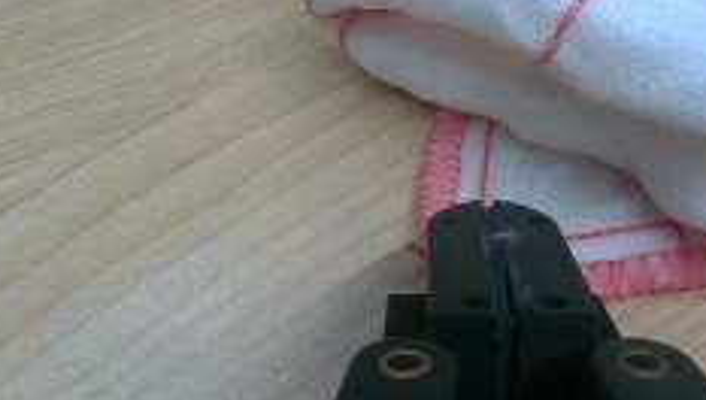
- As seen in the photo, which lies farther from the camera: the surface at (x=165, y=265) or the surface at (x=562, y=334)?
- The surface at (x=165, y=265).
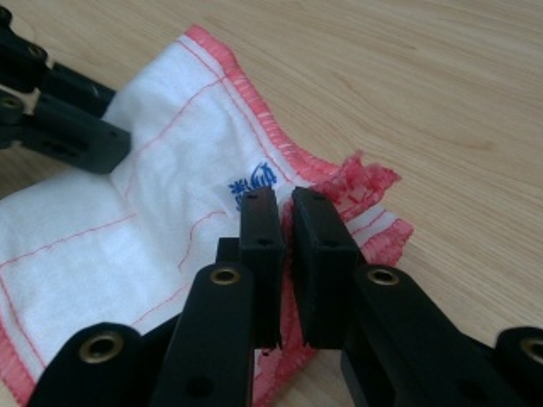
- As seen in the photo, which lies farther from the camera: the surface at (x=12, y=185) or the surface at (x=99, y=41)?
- The surface at (x=99, y=41).
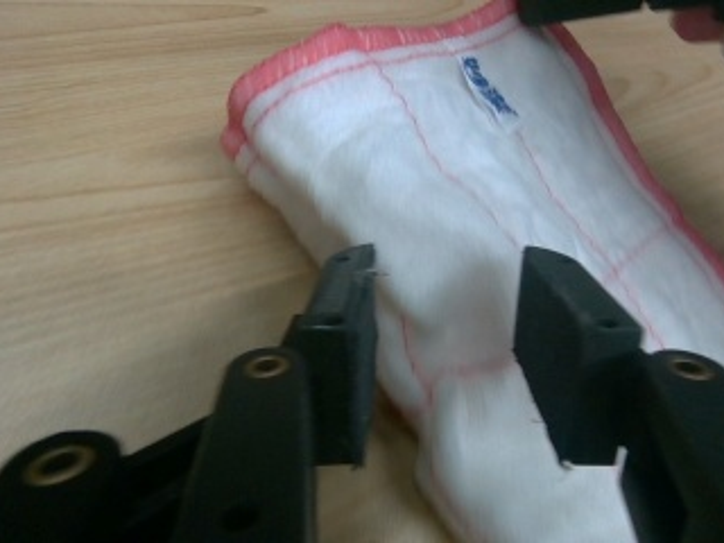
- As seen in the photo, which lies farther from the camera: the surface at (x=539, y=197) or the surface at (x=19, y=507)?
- The surface at (x=539, y=197).
